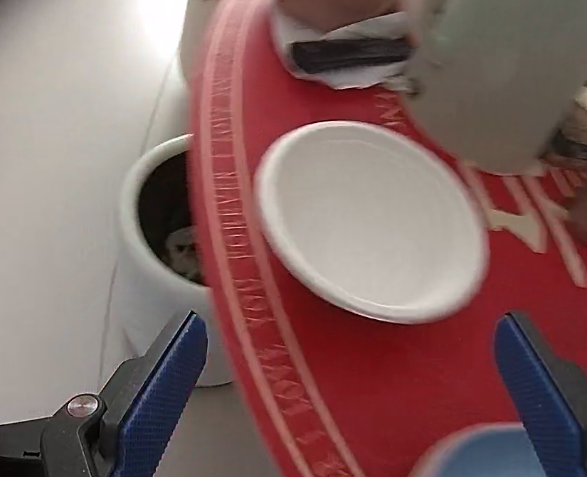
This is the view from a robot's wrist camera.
Question: Find the distance between the point at (297, 72) and the camera. Give it in centimetres. Return JSON.
Answer: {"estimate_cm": 34.2}

Question: From where this photo was taken, how far away is the point at (353, 433)? Give it in centimetres. Return JSON.
Answer: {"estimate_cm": 19.8}

Question: Does the point at (583, 160) lie beyond 20 centimeters of the camera? Return JSON.
Answer: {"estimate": true}

Question: Give me the depth of the point at (256, 273). Give it in centimetres. Return JSON.
Answer: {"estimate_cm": 23.5}

Question: Ranking the point at (257, 42) and the point at (38, 392) by distance from the camera, which comes out farther? Return JSON.
Answer: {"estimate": "point at (38, 392)"}

